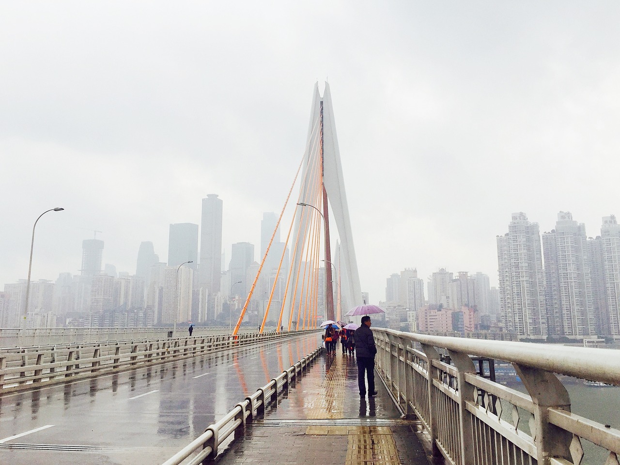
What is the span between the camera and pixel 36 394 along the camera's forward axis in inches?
488

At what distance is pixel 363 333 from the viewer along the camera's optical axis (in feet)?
34.2

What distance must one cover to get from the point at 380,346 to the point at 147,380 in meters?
7.54

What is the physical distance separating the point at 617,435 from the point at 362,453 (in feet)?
15.0

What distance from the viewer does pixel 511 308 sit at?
46.0ft

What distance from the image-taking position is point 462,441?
13.4 ft

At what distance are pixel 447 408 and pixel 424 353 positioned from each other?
1.64 meters

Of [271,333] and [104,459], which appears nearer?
[104,459]

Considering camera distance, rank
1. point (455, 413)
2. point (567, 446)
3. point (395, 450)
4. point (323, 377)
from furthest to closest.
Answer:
point (323, 377) → point (395, 450) → point (455, 413) → point (567, 446)

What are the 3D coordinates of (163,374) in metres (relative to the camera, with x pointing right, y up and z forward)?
(-5.27, -5.11, 17.16)

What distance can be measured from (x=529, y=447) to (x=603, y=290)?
959cm

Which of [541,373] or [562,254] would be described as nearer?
[541,373]

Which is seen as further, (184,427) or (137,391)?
(137,391)

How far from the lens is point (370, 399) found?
1031cm

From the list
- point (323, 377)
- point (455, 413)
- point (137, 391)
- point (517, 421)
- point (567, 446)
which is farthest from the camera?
point (323, 377)

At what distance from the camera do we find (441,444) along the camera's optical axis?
5379 mm

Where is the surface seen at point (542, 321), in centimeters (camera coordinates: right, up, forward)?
(530, -202, 1087)

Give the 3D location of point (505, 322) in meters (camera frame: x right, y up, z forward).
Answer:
(5.22, -2.41, 12.71)

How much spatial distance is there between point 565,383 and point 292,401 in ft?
27.6

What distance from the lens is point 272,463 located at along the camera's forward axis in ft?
18.3

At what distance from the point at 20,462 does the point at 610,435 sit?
673 cm

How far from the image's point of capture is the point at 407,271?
5656 centimetres

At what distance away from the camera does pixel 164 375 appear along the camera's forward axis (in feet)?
55.7
